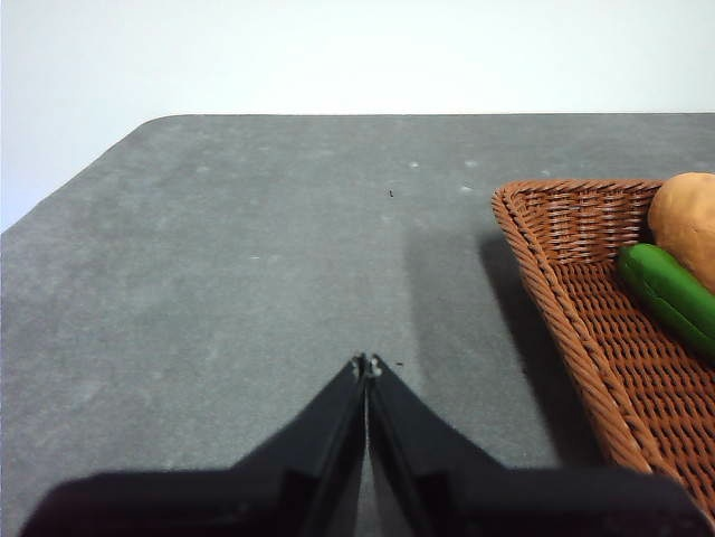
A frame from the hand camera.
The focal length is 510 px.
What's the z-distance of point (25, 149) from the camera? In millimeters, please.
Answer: 748 mm
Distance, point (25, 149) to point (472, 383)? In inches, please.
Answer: 30.1 in
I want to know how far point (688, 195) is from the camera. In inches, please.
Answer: 13.1 in
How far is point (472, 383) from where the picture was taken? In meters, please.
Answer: 0.289 m
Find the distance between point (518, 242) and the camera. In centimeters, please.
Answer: 30.1 cm
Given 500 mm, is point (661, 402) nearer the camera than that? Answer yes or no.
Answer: Yes
